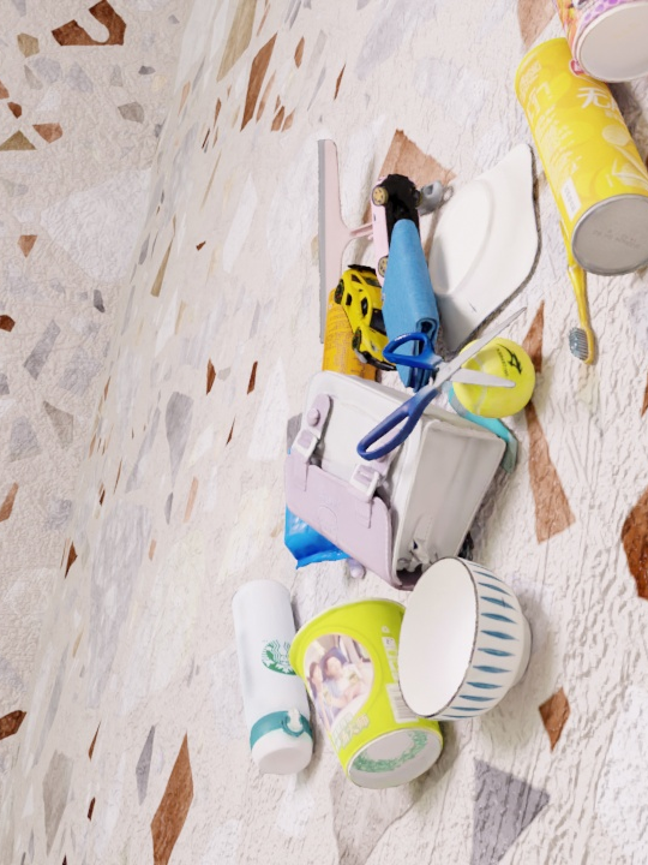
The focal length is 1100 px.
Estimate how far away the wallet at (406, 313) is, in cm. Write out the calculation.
Endpoints: (395, 222), (423, 386)
Real span ≈ 15.4 cm
Span in pixels = √((423 − 395)² + (386 − 222)²) = 166 px
Distance = focal length × real span / span in pixels = 1100 × 15.4 / 166 = 102.0 cm
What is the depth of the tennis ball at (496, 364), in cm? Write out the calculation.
Endpoints: (465, 409), (528, 355)
Real span ≈ 6.6 cm
Span in pixels = √((528 − 465)² + (409 − 355)²) = 83 px
Distance = focal length × real span / span in pixels = 1100 × 6.6 / 83 = 87.5 cm
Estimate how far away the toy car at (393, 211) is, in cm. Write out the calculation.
Endpoints: (374, 186), (384, 272)
Real span ≈ 8.8 cm
Span in pixels = √((384 − 374)² + (272 − 186)²) = 87 px
Distance = focal length × real span / span in pixels = 1100 × 8.8 / 87 = 111.3 cm
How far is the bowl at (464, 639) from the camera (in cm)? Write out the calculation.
Endpoints: (456, 558), (456, 720)
Real span ≈ 11.8 cm
Span in pixels = 720 − 558 = 162 px
Distance = focal length × real span / span in pixels = 1100 × 11.8 / 162 = 80.1 cm
